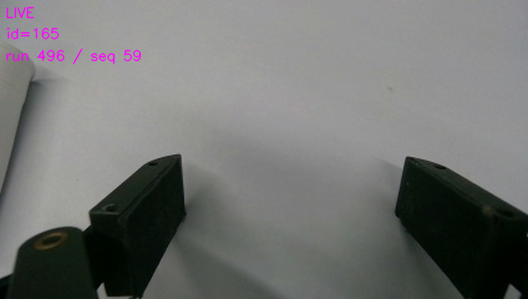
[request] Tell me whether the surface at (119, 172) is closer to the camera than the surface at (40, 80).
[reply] yes
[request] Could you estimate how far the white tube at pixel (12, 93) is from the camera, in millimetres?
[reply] about 113 mm
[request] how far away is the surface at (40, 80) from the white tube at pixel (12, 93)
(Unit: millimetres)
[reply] about 24 mm
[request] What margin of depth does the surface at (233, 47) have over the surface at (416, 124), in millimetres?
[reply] about 24 mm
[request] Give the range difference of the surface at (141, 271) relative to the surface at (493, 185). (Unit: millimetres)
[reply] about -43 mm
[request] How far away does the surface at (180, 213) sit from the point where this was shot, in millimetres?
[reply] about 93 mm
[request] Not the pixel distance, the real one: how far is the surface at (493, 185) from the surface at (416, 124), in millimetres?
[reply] about 37 mm
